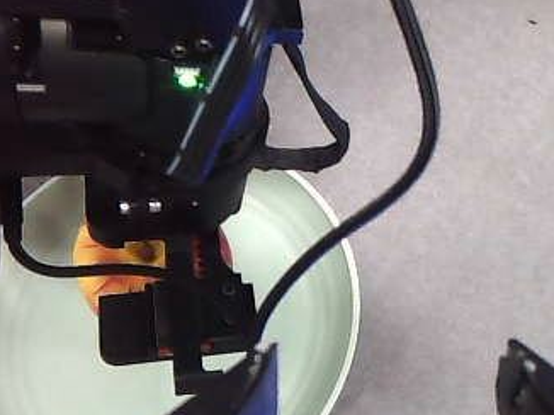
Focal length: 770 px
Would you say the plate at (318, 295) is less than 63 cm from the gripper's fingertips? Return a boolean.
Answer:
True
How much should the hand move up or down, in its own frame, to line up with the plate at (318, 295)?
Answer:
Down: 11.4 cm
